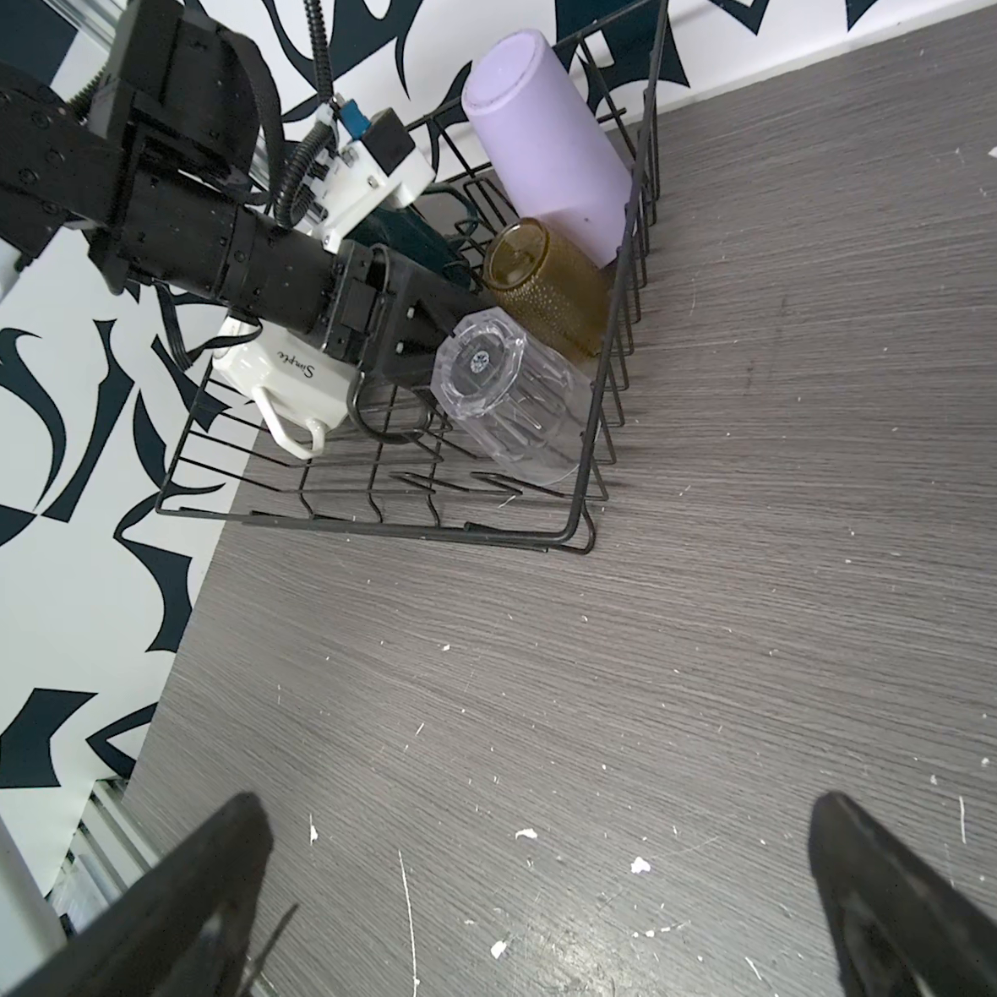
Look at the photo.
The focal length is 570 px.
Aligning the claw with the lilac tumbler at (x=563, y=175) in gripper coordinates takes 0.003 m to the right and 0.096 m up.
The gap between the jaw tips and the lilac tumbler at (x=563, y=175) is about 0.361 m.
